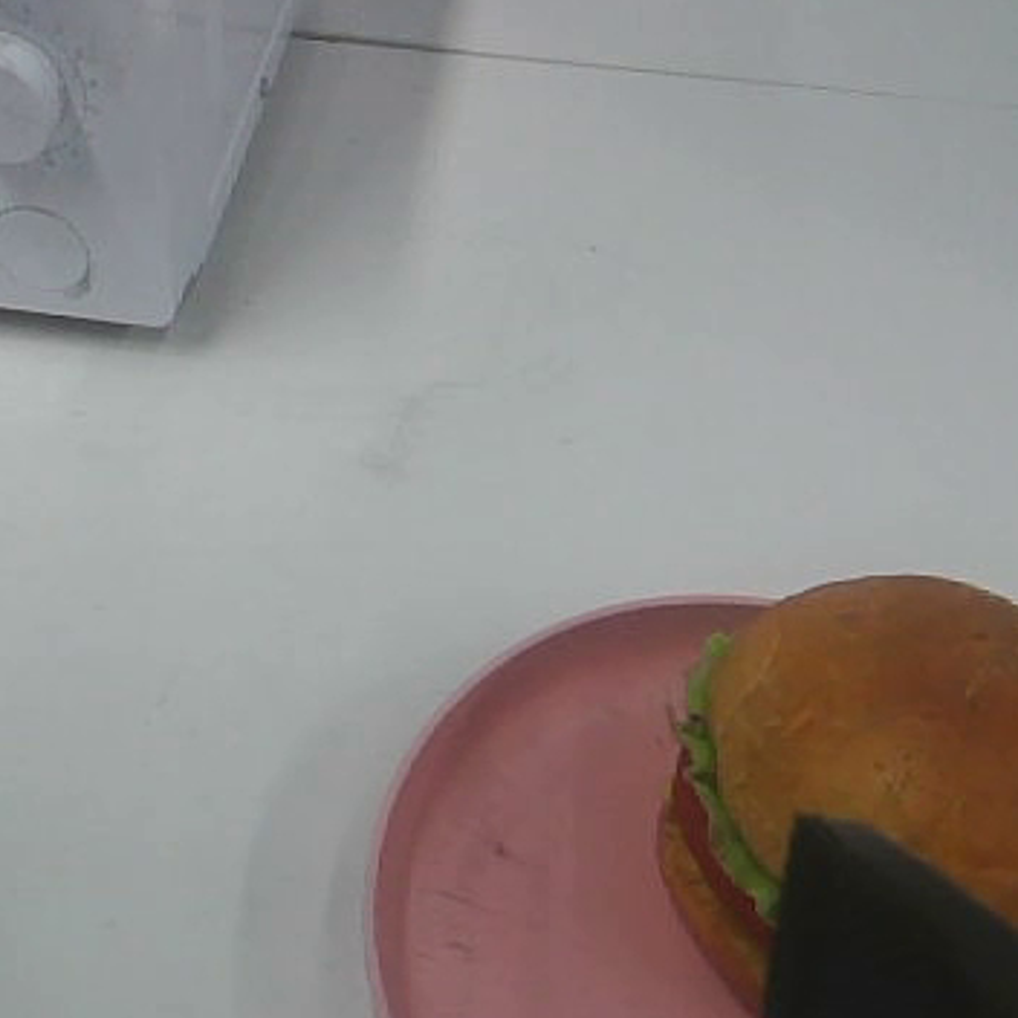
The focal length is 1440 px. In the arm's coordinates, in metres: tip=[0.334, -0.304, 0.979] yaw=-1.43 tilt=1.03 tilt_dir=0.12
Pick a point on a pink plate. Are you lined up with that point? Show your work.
Pink plate: at (539, 961)
Spot straight below the gripper: below the picture
Offset right in the picture ≈ 0.061 m
Offset up in the picture ≈ 0.100 m
Picture right, in the arm's axes = (cos(yaw), sin(yaw)) = (cos(-1.43), sin(-1.43)) = (0.140, -0.990)
Picture up, in the arm's axes = (-sin(yaw), cos(yaw)) = (0.990, 0.140)
Move = offset right · picture right + offset up · picture up = 0.061 · (0.140, -0.990) + 0.100 · (0.990, 0.140) = (0.108, -0.046) m
New position = tip + move = (0.334, -0.304) + (0.108, -0.046) = (0.442, -0.350) m
Length of the move = √(0.108² + (-0.046)²) = 0.117 m
Lined up (within 0.02 m)? 0.117 ≥ 0.02, so no
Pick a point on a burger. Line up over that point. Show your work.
Burger: at (926, 785)
Spot straight below the gripper: below the picture
Offset right in the picture ≈ 0.131 m
Offset up in the picture ≈ 0.103 m
Picture right, in the arm's axes = (cos(yaw), sin(yaw)) = (cos(-1.43), sin(-1.43)) = (0.140, -0.990)
Picture up, in the arm's axes = (-sin(yaw), cos(yaw)) = (0.990, 0.140)
Move = offset right · picture right + offset up · picture up = 0.131 · (0.140, -0.990) + 0.103 · (0.990, 0.140) = (0.120, -0.115) m
New position = tip + move = (0.334, -0.304) + (0.120, -0.115) = (0.454, -0.419) m
Length of the move = √(0.120² + (-0.115)²) = 0.166 m
Already lined up (within 0.02 m)? 0.166 ≥ 0.02, so no
